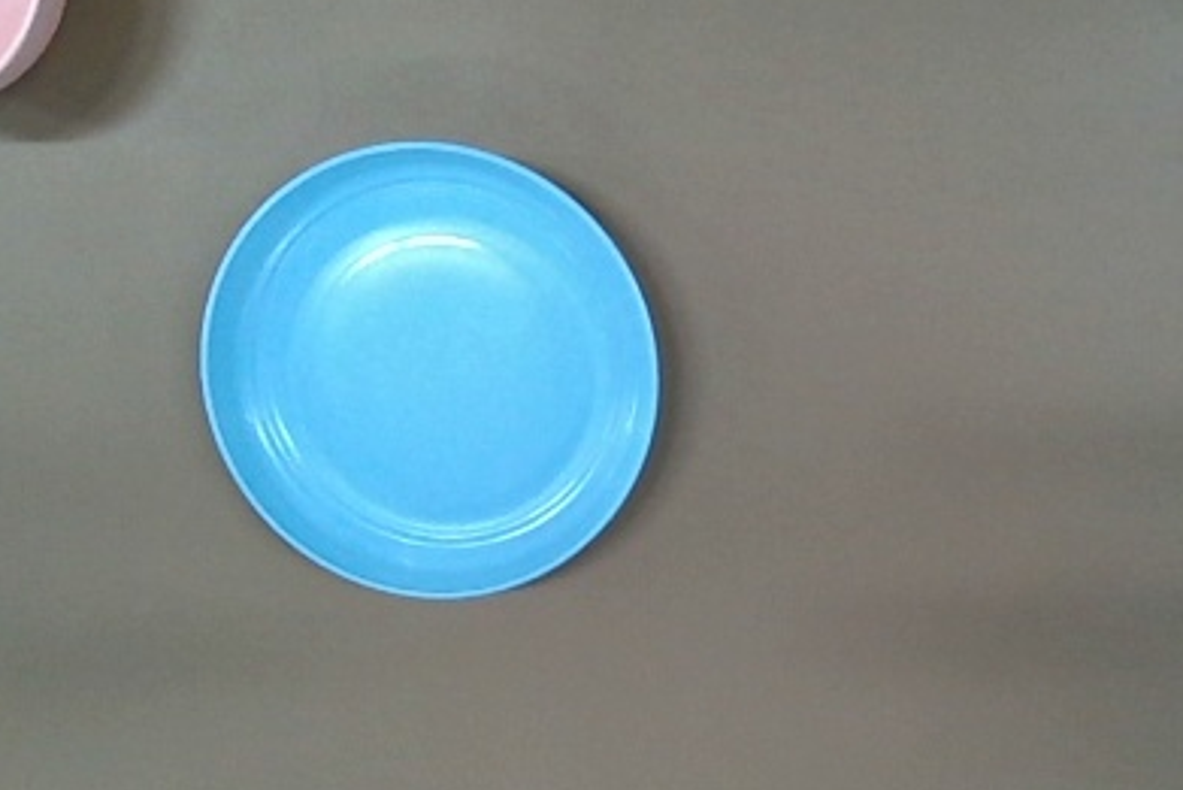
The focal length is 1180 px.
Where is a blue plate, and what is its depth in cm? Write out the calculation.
Position in the image: (431, 370)
Opposite edges: (201, 370), (661, 370)
Size in the image = 661 - 201 = 460 px
True size ~ 19.8 cm
Depth = focal length * true size / size in the image = 1180 * 19.8 / 460 = 50.8 cm
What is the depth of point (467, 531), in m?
0.531
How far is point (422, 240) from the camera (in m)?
0.504
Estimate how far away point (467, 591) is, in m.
0.524
